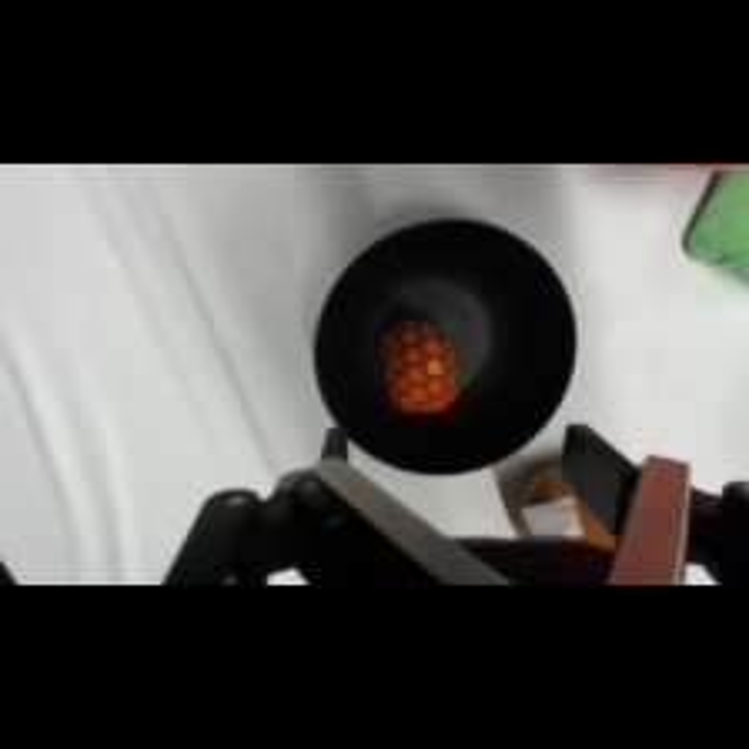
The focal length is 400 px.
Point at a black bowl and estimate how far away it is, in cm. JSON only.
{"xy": [509, 319], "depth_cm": 31.2}
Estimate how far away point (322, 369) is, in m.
0.278
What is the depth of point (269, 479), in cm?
36.2
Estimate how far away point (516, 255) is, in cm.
26.6
